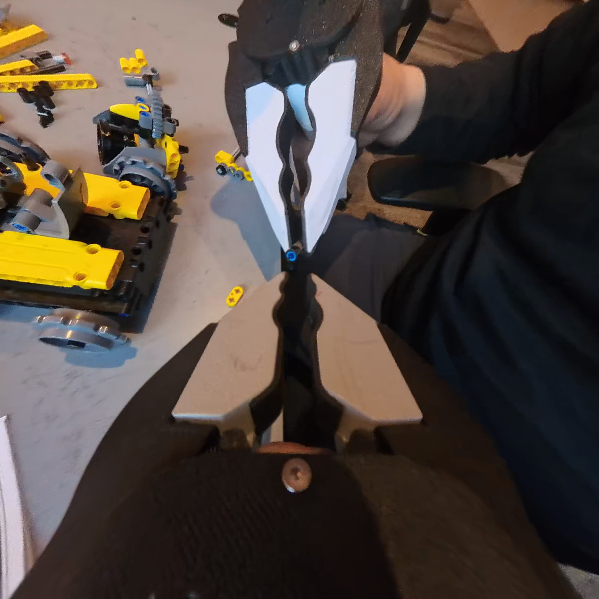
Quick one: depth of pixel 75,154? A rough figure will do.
8 inches.
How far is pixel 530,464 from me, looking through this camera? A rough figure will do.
7 inches.
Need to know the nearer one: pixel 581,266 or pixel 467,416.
Pixel 467,416.
